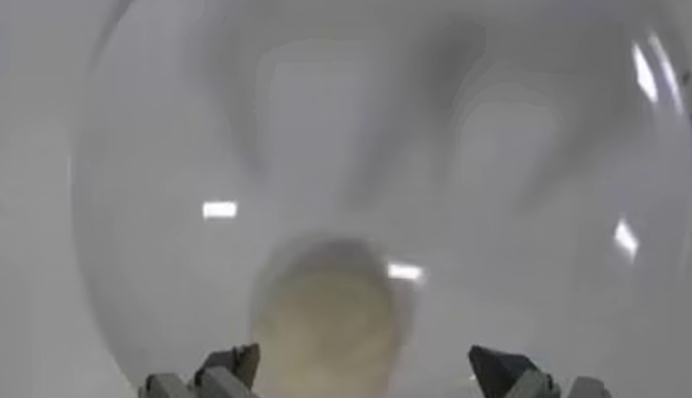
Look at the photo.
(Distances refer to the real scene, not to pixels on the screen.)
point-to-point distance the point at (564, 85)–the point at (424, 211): 9.5 cm
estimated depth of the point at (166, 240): 28.8 cm
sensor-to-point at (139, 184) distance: 27.8 cm
